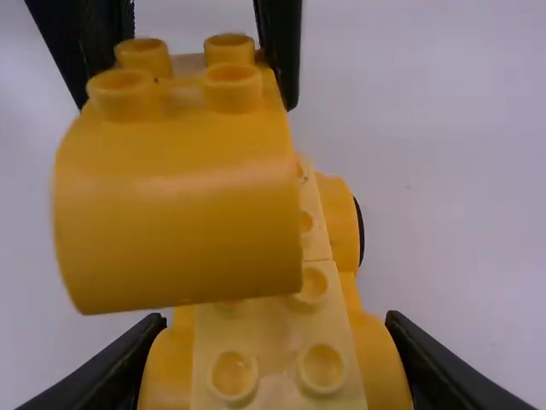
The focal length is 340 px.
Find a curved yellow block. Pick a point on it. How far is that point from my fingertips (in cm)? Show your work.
Where the fingertips would meet: at (276, 331), depth ≈ 9.5 cm
Curved yellow block: at (336, 196), depth ≈ 9.6 cm
Ahead = object depth − fingertip depth = 9.6 − 9.5 = 0.1 cm
Right of the fingertips ≈ 1.7 cm
Down from the fingertips ≈ -3.8 cm
Straight-line distance = √(ahead² + right² + down²) = √(0.1² + 1.7² + (-3.8)²) = 4.2 cm
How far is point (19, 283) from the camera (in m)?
0.12
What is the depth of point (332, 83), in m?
0.20
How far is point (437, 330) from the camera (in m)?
0.11
